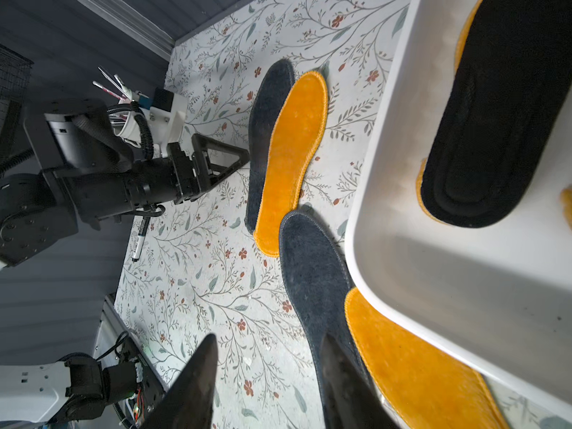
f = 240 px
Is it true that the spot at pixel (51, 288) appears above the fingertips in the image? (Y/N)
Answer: Y
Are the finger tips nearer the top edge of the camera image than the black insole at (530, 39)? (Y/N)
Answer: N
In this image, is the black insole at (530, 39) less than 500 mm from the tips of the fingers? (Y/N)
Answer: Y
